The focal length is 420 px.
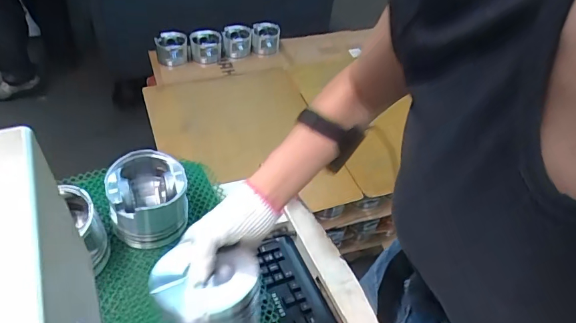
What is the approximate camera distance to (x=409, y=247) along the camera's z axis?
327mm

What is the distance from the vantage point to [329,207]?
3.995ft

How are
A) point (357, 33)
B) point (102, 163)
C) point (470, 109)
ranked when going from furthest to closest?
point (102, 163) → point (357, 33) → point (470, 109)

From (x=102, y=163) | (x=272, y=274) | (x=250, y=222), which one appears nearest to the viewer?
(x=250, y=222)

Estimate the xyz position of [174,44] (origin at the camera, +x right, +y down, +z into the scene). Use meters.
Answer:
(-0.417, -0.432, 1.561)

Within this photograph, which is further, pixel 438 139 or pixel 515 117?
pixel 438 139

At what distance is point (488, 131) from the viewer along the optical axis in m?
0.257

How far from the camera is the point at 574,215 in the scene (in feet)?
0.735

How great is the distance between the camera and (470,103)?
0.269 m

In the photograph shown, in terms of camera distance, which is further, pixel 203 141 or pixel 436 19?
pixel 203 141

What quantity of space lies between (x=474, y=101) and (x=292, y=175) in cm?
26.4

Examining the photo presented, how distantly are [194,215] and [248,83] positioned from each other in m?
0.965

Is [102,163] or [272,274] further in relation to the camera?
[102,163]

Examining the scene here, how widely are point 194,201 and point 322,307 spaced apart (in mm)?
272

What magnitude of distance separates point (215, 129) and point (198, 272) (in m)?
1.159

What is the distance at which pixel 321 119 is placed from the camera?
498 mm

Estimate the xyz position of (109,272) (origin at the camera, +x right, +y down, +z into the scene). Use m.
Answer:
(-0.249, 0.156, 0.593)

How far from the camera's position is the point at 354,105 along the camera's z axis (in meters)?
0.492

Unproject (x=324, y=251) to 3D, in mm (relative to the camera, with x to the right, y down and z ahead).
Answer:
(65, 160, 750)

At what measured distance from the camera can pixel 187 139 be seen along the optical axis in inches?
60.38

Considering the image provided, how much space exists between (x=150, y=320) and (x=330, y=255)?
32.3cm

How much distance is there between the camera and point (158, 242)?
2.048ft

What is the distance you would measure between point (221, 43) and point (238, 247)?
1.272 meters
